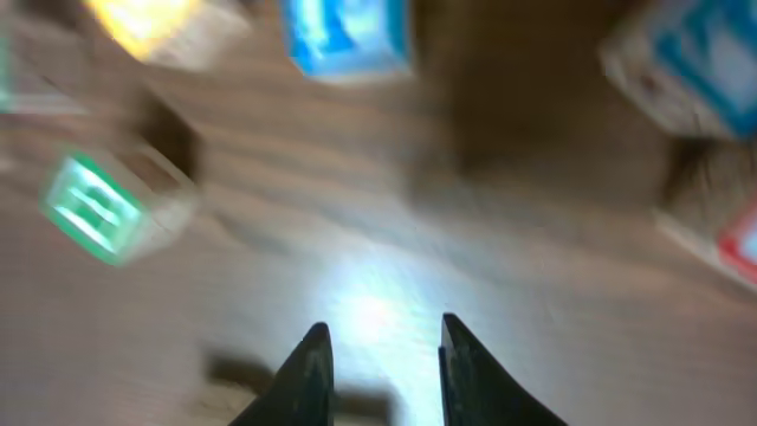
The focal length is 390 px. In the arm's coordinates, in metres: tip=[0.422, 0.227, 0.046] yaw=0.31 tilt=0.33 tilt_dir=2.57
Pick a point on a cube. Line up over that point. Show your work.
Cube: pixel (120, 201)
Spot straight below the gripper: (404, 279)
Error right in the picture: about -0.092 m
Error up in the picture: about 0.031 m
Picture right, in the arm's axes = (cos(yaw), sin(yaw)) = (cos(0.31), sin(0.31)) = (0.952, 0.305)
Picture up, in the arm's axes = (-sin(yaw), cos(yaw)) = (-0.305, 0.952)
Move = error right * picture right + error up * picture up = -0.092 * (0.952, 0.305) + 0.031 * (-0.305, 0.952) = (-0.097, 0.001) m
New position = tip + move = (0.422, 0.227) + (-0.097, 0.001) = (0.325, 0.228) m
Distance to move = sqrt((-0.097)^2 + 0.001^2) = 0.097 m
Lined up before the move (within 0.02 m)? 0.097 >= 0.02, so no
